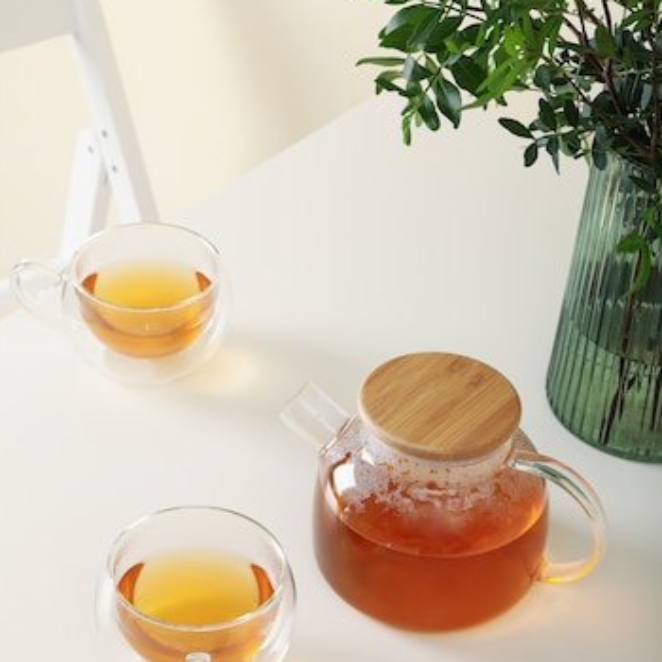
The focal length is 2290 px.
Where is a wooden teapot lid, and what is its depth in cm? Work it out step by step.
Location: (439, 405)
Edges: (358, 398), (519, 415)
Apparent size = √((519 - 358)² + (415 - 398)²) = 162 px
Physical size ≈ 8.2 cm
Distance from the camera = focal length × physical size / apparent size = 2290 × 8.2 / 162 = 115.9 cm
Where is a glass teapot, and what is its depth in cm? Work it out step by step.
Location: (434, 492)
Edges: (313, 386), (521, 598)
Apparent size = √((521 - 313)² + (598 - 386)²) = 297 px
Physical size ≈ 15.2 cm
Distance from the camera = focal length × physical size / apparent size = 2290 × 15.2 / 297 = 117.2 cm
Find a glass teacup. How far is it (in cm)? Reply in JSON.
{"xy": [201, 604], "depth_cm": 118.7}
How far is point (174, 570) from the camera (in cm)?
120.0
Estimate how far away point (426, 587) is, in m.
1.173
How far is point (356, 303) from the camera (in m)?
1.440
